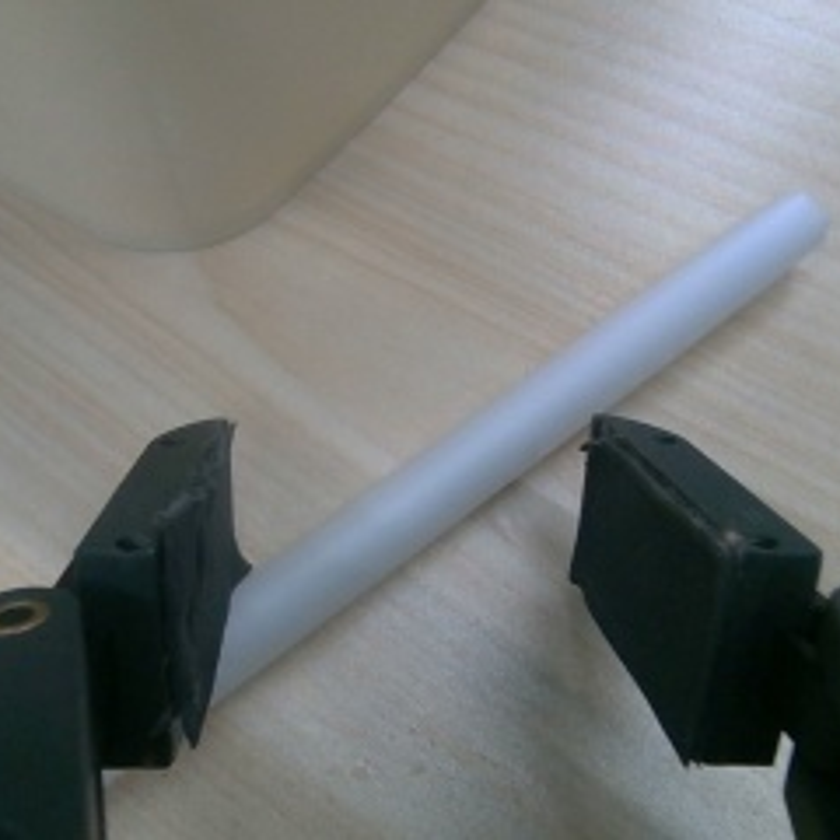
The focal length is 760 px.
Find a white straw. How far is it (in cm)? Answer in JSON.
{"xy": [306, 586], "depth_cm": 10.6}
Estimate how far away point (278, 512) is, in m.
0.118
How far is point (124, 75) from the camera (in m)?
0.106
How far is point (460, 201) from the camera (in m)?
0.145
